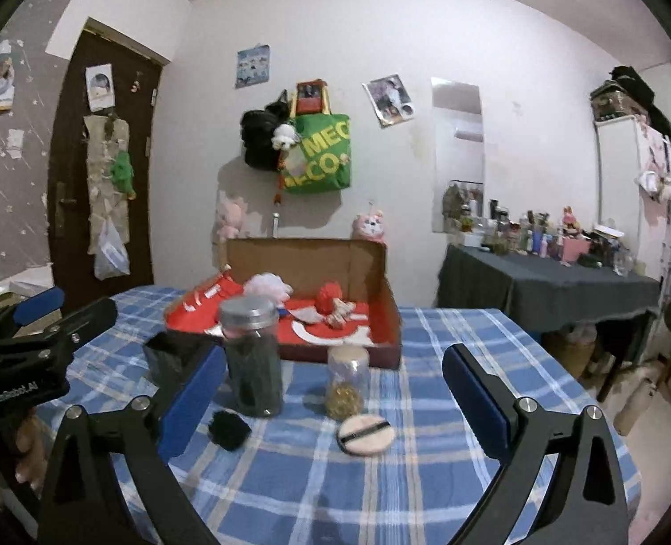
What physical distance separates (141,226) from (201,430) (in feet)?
5.596

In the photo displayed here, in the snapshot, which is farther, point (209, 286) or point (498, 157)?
point (498, 157)

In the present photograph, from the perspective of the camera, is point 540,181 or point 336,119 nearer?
point 336,119

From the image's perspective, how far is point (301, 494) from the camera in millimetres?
168

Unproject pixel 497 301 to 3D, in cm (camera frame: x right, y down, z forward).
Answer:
(54.0, 9.7, 79.8)

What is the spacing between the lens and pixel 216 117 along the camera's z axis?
132.1cm

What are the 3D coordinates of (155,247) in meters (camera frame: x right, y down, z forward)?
(-1.221, -0.169, 1.561)

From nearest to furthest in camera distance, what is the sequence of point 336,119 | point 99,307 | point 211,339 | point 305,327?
point 99,307, point 211,339, point 305,327, point 336,119

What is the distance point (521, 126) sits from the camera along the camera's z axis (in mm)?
1172

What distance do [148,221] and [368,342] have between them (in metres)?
1.748

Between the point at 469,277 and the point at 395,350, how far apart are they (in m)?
0.871

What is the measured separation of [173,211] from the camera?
58.55 inches

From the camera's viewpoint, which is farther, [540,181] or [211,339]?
[540,181]

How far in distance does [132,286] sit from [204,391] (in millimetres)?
1789

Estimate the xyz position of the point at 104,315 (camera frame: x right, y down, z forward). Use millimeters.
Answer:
(-130, 25, 112)

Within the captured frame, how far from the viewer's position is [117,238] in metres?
1.094

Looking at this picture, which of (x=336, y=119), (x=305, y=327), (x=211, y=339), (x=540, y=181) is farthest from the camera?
(x=540, y=181)

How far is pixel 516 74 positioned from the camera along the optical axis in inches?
42.40

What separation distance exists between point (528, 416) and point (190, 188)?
5.773ft

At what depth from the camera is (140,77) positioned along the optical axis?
1.068m

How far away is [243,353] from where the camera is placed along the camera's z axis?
23.8cm

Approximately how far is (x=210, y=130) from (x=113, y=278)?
1051mm

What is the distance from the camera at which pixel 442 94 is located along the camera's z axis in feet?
3.900
